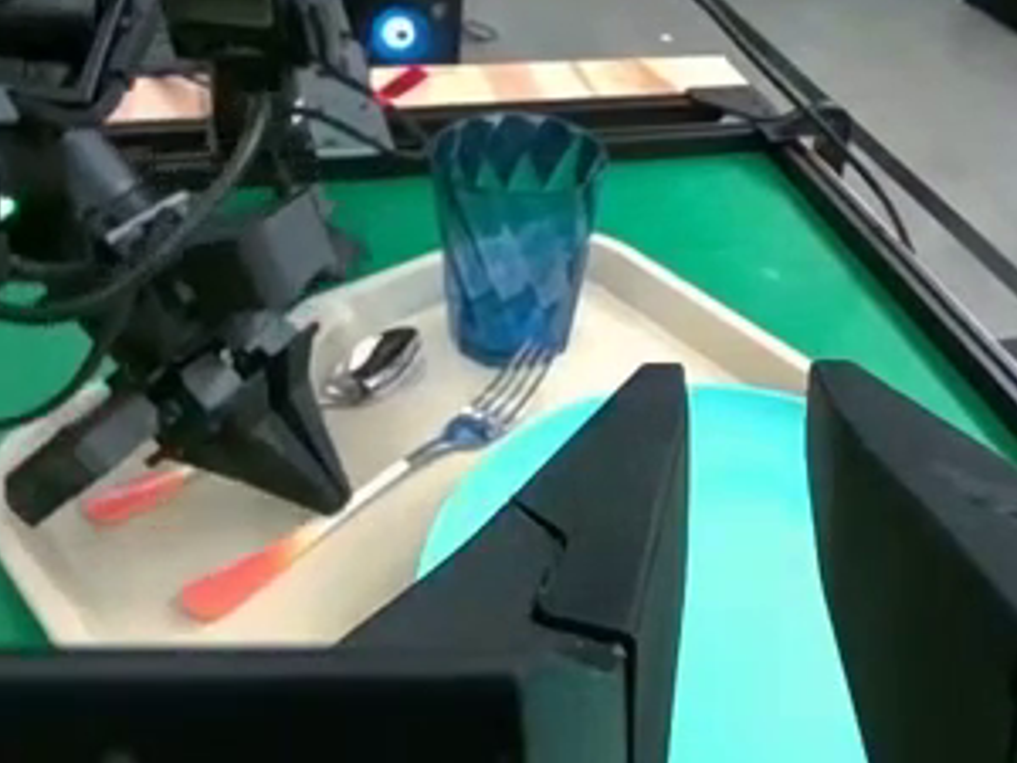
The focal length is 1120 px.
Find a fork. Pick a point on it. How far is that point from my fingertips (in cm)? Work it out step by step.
Where the fingertips would meet: at (770, 425), depth: about 10.9 cm
Fork: at (215, 595), depth: about 44.5 cm
Ahead = object depth - fingertip depth = 44.5 - 10.9 = 33.6 cm
Right of the fingertips: about -19.1 cm
Down from the fingertips: about 12.6 cm
Total distance = sqrt(ahead^2 + right^2 + down^2) = sqrt(33.6^2 + (-19.1)^2 + 12.6^2) = 40.7 cm
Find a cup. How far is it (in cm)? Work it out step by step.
Pixel: (516, 161)
Edges: (518, 116), (518, 350)
Size in pixels = 350 - 116 = 234 px
Actual size: about 12.3 cm
Depth = focal length * actual size / size in pixels = 1120 * 12.3 / 234 = 58.9 cm
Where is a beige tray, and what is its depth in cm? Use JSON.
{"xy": [103, 578], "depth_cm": 44.8}
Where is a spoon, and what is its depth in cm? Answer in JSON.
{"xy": [381, 361], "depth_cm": 56.8}
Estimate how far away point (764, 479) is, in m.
0.52
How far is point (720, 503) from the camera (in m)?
0.51
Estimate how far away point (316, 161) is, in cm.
74.0
